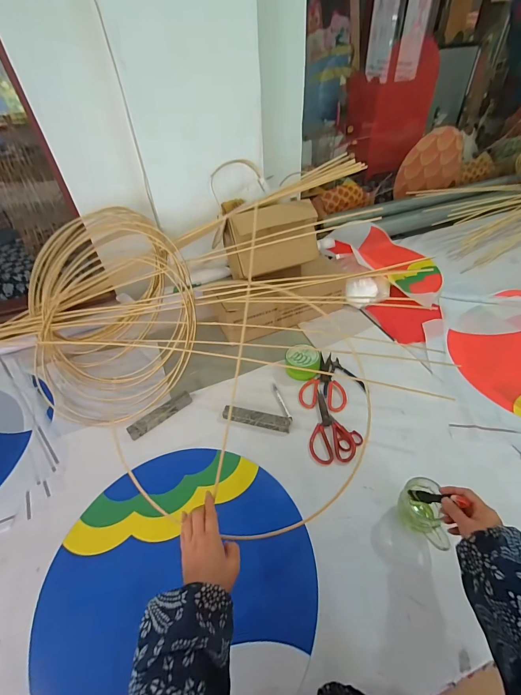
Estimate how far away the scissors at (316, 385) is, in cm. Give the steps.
Opposite edges: (330, 358), (330, 411)
Real span across the view ≈ 15.1 cm
Span in pixels = 411 - 358 = 53 px
Focal length ≈ 310 px
Depth = focal length * real span / span in pixels = 310 * 15.1 / 53 = 88.3 cm
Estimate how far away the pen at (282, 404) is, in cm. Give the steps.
Opposite edges: (273, 383), (292, 421)
Real span across the view ≈ 11.7 cm
Span in pixels = sqrt((292 - 273)^2 + (421 - 383)^2) = 42 px
Depth = focal length * real span / span in pixels = 310 * 11.7 / 42 = 86.4 cm
